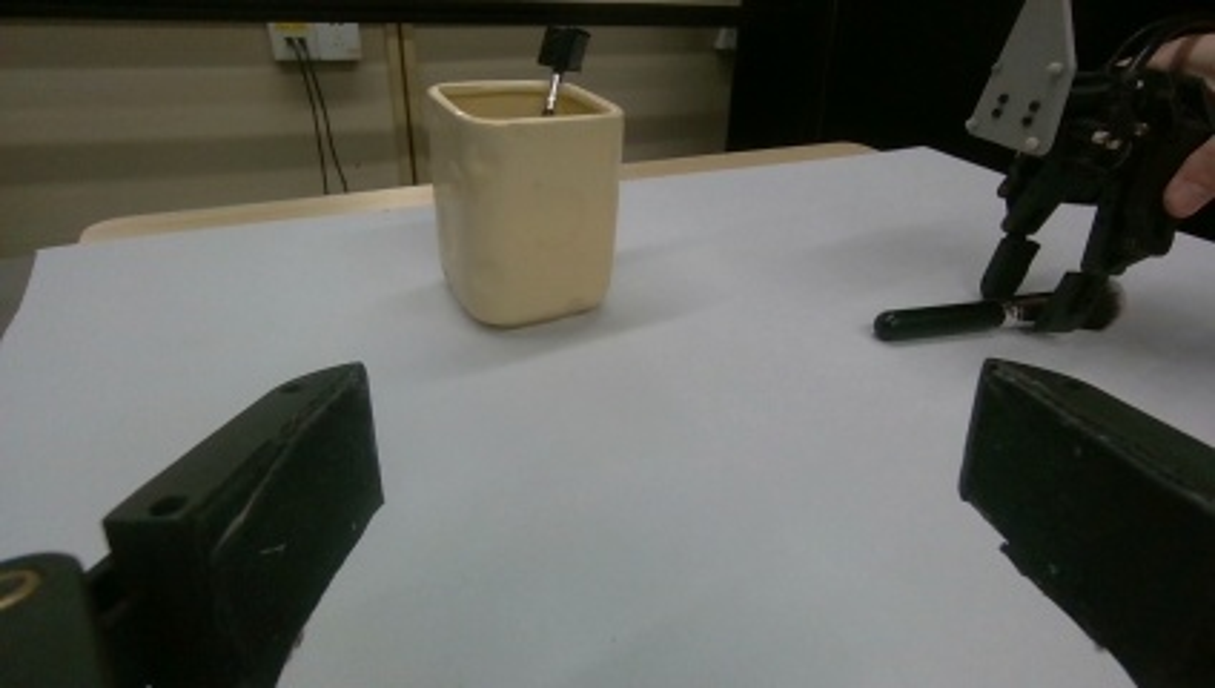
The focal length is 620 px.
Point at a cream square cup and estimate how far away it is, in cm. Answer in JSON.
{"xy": [525, 167], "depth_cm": 28.0}
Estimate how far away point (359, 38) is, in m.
1.290
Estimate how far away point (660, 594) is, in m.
0.204
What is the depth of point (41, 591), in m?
0.052
